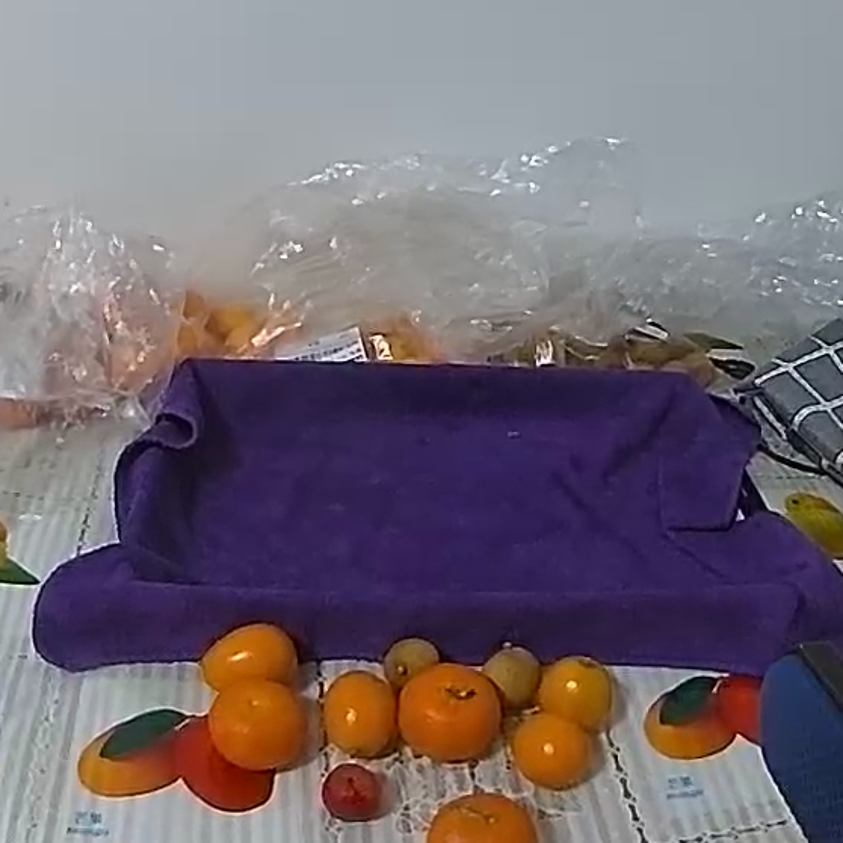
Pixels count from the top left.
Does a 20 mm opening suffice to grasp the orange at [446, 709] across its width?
no
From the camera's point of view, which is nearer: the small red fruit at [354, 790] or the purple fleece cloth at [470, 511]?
the small red fruit
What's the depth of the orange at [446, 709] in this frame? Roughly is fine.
36 cm
